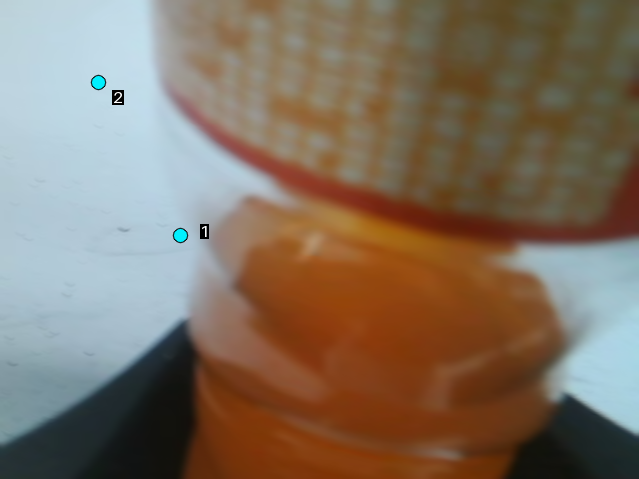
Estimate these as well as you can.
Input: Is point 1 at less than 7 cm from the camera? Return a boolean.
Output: false
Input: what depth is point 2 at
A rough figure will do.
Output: It's 22 cm away.
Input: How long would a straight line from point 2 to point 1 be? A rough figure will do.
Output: My estimate is 11 cm.
